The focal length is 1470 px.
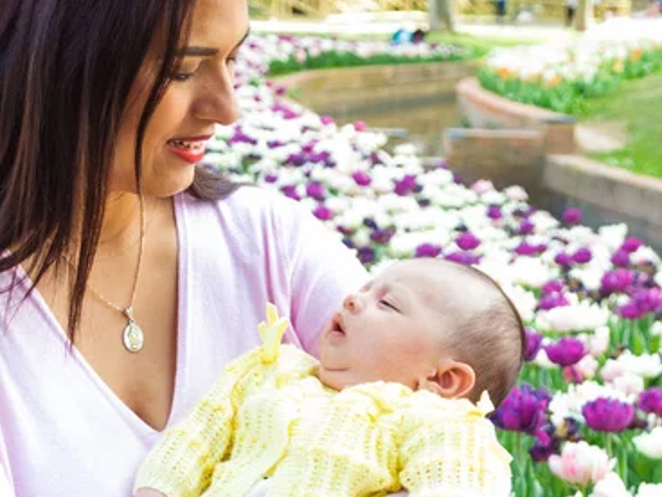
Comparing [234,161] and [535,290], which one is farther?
[234,161]

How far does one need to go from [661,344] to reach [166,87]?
258 centimetres

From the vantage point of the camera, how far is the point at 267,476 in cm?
193

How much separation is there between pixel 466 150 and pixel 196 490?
7368mm

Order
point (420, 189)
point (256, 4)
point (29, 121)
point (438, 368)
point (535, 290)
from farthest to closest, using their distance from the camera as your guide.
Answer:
point (256, 4)
point (420, 189)
point (535, 290)
point (438, 368)
point (29, 121)

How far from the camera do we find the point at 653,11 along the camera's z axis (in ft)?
151

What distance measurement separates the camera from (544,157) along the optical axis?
30.8 feet

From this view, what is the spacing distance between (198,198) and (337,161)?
427cm

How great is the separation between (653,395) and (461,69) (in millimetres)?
18962

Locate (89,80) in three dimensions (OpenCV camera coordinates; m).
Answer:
(-0.29, -0.20, 1.76)

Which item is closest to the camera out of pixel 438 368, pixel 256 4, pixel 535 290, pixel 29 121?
pixel 29 121

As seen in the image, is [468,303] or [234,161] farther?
[234,161]

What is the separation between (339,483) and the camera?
186cm

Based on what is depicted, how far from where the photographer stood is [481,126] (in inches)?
512

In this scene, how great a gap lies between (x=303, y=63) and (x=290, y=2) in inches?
786

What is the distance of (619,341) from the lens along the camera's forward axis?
4344mm

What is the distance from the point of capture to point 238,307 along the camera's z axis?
2.18 metres

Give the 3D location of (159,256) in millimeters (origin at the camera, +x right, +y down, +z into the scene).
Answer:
(-250, 12, 2146)

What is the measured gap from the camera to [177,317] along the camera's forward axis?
211 cm

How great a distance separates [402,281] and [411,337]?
0.10 m

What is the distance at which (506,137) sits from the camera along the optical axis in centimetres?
931

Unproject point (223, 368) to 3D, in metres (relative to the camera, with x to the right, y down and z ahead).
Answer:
(-0.15, 0.17, 2.10)

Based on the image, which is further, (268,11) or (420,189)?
(268,11)
